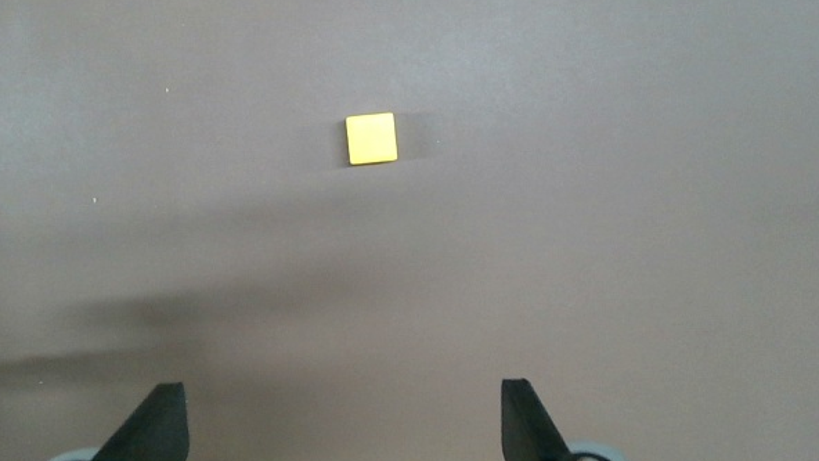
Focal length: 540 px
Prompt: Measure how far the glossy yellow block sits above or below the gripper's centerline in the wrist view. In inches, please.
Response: Up: 3.1 in.

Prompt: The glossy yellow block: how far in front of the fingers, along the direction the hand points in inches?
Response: Approx. 16.6 in.

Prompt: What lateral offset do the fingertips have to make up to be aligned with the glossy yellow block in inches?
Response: Right: 0.2 in.

